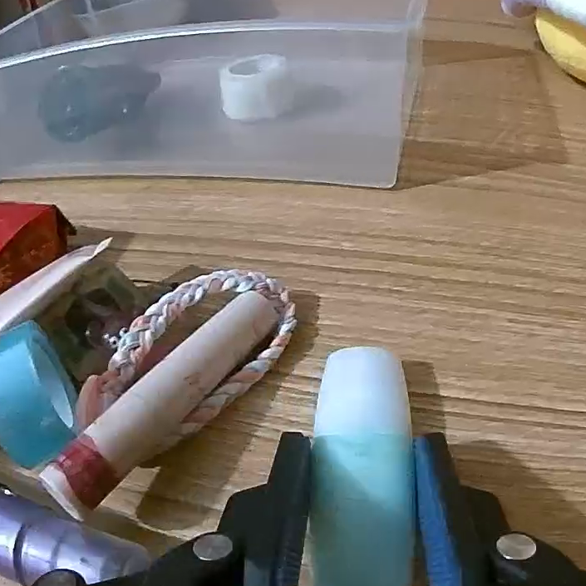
Is the 40 millimeters finger gap too small to fit the white cap @ (x=362, y=395)?
=> no
Does the blue tape roll @ (x=22, y=396) appear to the left or to the right of the white cap @ (x=362, y=395) in the frame?
=> left
